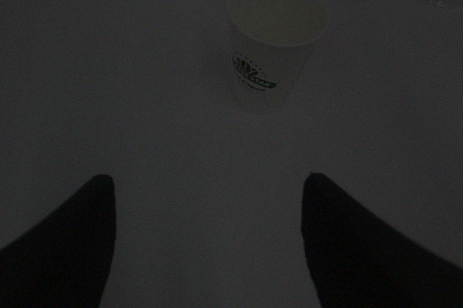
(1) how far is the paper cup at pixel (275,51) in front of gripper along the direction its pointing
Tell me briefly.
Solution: I'd say 23.1 cm.
